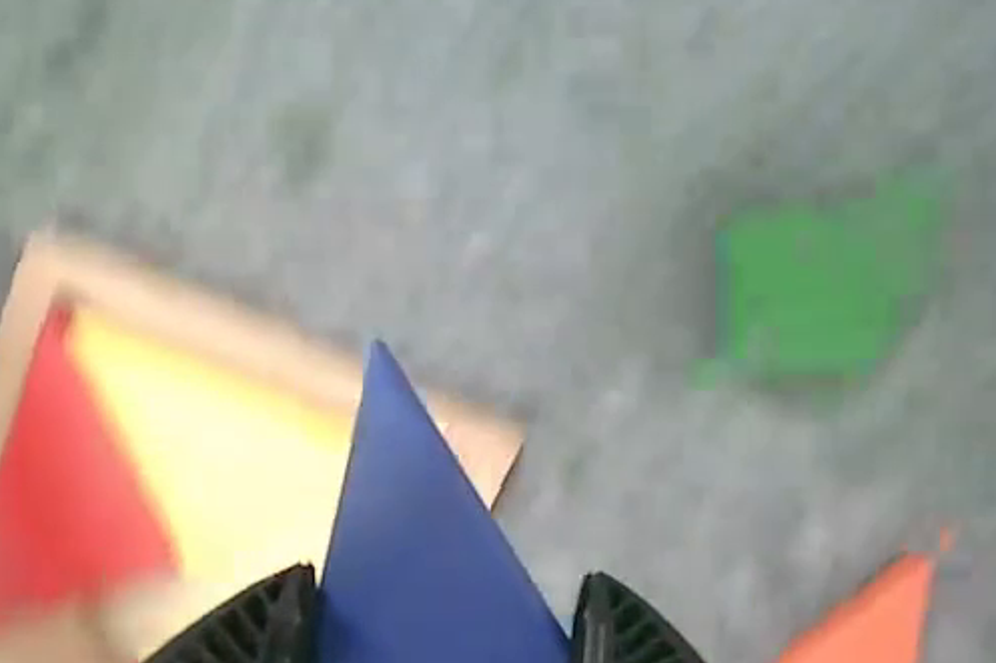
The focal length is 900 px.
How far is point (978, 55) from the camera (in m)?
0.19
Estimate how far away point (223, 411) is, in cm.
21.8
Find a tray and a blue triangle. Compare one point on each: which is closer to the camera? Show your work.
Tray: at (219, 319), depth ≈ 20.8 cm
Blue triangle: at (405, 515), depth ≈ 12.3 cm
Depths: 12.3 < 20.8
Answer: blue triangle
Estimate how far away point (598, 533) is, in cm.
22.4
